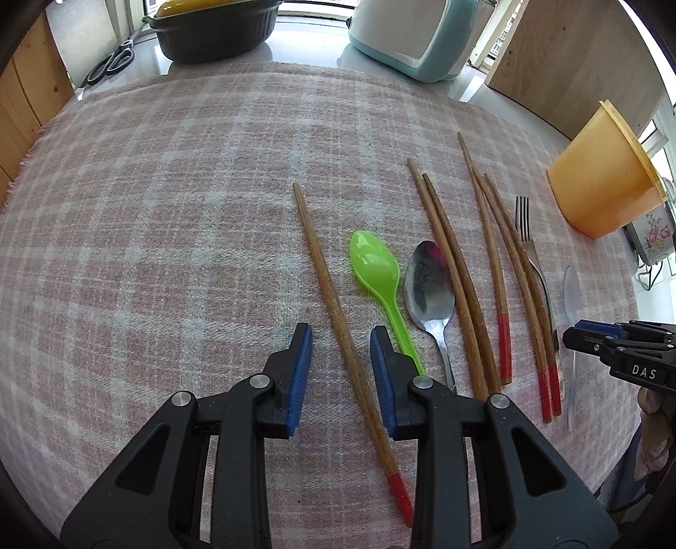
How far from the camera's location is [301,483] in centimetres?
9.6

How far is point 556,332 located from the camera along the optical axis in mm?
154

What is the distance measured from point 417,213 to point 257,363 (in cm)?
13.3

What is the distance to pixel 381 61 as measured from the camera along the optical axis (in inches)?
9.56

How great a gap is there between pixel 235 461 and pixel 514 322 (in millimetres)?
183

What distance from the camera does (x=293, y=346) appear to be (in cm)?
10.0

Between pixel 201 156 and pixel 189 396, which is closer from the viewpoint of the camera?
pixel 189 396

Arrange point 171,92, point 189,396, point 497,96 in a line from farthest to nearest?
point 497,96, point 171,92, point 189,396

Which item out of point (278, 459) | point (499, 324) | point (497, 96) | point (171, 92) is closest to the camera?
point (278, 459)

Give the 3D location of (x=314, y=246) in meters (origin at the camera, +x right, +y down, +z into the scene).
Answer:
(-0.013, -0.011, 0.138)

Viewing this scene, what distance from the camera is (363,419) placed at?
0.377 feet

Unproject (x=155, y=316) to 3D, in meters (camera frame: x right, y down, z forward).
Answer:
(-0.098, 0.026, 0.111)

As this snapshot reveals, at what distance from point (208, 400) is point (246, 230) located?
94 mm

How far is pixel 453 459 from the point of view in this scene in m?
0.043

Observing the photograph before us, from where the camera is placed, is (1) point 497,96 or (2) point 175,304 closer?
(2) point 175,304

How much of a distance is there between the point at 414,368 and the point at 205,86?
0.898ft

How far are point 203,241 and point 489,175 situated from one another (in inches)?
9.33

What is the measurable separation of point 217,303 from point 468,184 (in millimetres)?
200

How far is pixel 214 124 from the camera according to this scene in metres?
0.162

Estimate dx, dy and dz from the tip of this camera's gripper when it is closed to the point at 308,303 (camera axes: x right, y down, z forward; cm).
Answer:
(-1.5, -1.6, 0.1)

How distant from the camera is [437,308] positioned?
0.456 ft

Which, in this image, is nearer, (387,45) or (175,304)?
(175,304)

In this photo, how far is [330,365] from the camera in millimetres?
122

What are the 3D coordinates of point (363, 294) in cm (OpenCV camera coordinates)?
(1.3, 1.5, 13.9)

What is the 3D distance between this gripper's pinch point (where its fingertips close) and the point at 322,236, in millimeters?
55

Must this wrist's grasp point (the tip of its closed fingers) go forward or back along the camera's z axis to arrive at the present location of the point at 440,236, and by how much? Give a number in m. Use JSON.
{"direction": "forward", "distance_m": 0.026}

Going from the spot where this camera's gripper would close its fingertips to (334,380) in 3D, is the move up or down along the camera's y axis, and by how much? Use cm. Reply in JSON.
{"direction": "down", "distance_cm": 2.1}
